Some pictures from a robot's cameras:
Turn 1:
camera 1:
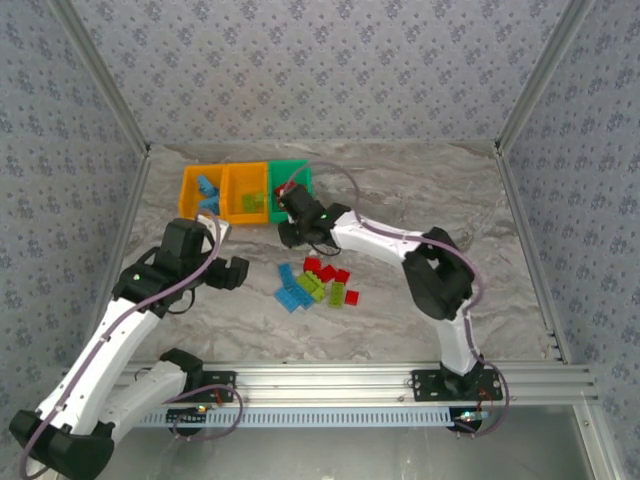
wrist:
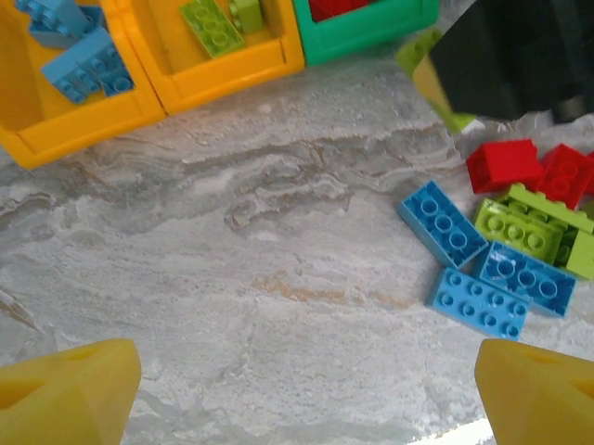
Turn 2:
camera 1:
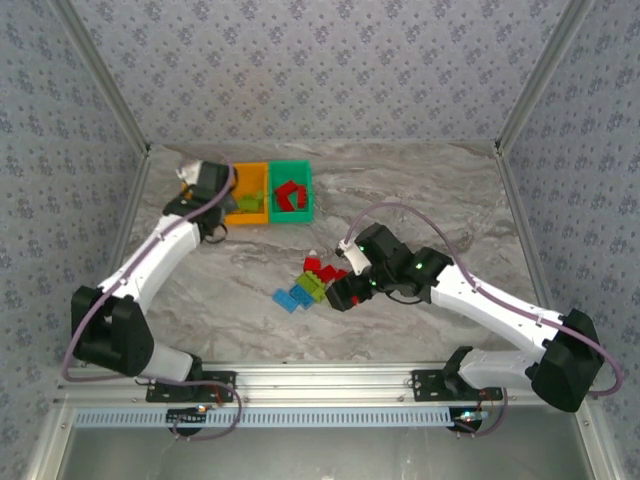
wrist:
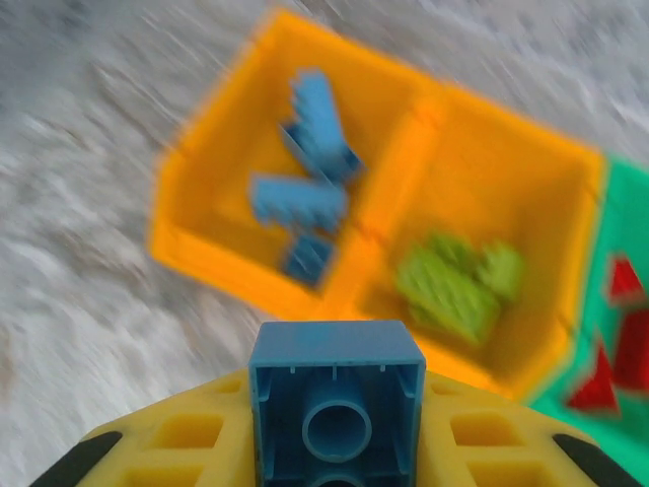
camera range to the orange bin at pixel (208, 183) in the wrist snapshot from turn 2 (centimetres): 26.6
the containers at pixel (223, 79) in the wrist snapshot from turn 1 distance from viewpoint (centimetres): 28.9
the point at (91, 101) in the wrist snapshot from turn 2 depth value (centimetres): 31.6
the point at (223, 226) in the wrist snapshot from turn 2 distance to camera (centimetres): 29.0
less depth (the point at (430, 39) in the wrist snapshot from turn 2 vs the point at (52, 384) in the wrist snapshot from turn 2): point at (52, 384) in the wrist snapshot from turn 2
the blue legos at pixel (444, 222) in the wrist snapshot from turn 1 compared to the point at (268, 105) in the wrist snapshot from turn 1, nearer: blue legos at pixel (444, 222) in the wrist snapshot from turn 1
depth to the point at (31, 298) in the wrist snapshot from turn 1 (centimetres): 28.7
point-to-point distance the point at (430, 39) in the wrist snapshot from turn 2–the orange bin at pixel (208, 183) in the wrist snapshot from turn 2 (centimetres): 26.4
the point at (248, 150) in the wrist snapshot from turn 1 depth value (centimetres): 31.4
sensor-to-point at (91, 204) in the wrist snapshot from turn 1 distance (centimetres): 30.6
